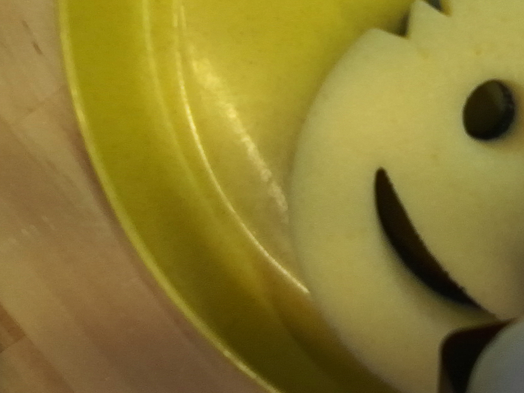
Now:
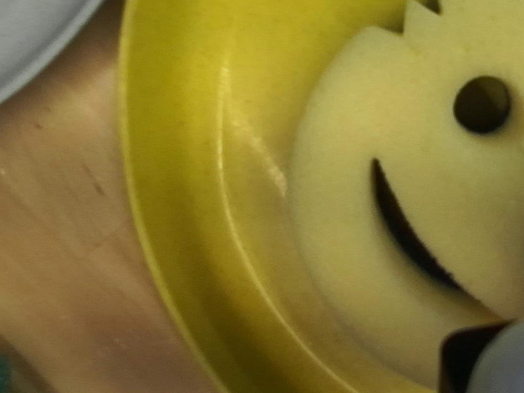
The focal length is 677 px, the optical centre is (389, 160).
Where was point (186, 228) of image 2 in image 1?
[124, 87]
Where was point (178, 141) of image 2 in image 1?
out of view
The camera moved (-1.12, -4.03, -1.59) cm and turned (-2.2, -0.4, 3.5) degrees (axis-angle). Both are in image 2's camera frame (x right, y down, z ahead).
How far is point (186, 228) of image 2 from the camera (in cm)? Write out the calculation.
Match in image 1: (124, 87)
Lens distortion: small
With the camera's turn undone = (124, 87) rotated by (2.2, 0.4, -3.5) degrees = (124, 77)
Disparity in y = 77 - 228 = -151 px
Pixels from centre = 77 - 160 = -83 px
Depth = (focal length × move down - pixels from centre × move ahead) / disparity = (677 × (-4.03) - (-83) × (-1.59)) / (-151) = (-2728.31 - 131.97) / (-151) = -2860.28 / (-151) = 18.9 cm
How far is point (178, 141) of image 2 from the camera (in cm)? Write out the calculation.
Match in image 1: out of view, so can't triangulate
Depth by eye ≈ 18.8 cm
